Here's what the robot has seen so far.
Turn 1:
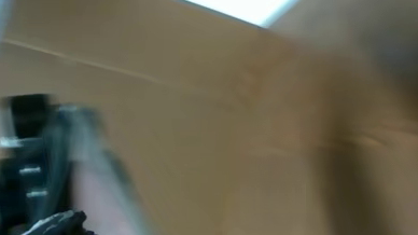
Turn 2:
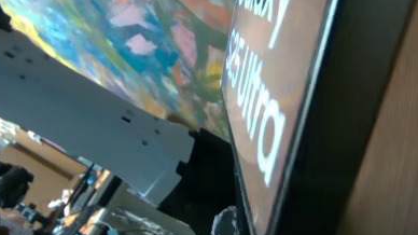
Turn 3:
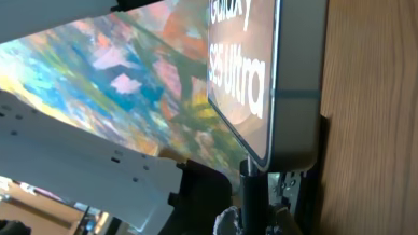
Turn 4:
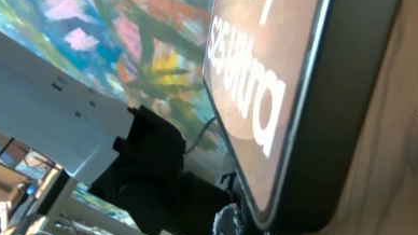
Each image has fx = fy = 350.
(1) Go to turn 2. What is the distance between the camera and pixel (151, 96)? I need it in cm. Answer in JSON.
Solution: {"answer_cm": 163.4}
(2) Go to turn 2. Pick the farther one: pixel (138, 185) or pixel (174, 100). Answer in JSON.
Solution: {"answer": "pixel (174, 100)"}
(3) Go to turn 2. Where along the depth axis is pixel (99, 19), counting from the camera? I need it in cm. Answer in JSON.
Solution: {"answer_cm": 130.8}
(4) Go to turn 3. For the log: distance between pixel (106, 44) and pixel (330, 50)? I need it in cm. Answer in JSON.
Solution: {"answer_cm": 82.5}
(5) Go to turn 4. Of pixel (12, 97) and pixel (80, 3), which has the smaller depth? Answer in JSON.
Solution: {"answer": "pixel (12, 97)"}
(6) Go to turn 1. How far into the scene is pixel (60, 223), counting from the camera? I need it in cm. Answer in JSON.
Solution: {"answer_cm": 9.0}
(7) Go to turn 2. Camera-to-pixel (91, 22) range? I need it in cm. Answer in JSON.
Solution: {"answer_cm": 135.6}
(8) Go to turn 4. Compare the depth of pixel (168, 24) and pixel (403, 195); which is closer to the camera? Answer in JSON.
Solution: {"answer": "pixel (403, 195)"}
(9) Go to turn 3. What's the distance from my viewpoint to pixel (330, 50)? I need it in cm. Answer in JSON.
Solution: {"answer_cm": 60.2}
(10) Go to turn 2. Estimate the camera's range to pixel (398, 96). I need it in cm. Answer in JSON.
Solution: {"answer_cm": 39.0}
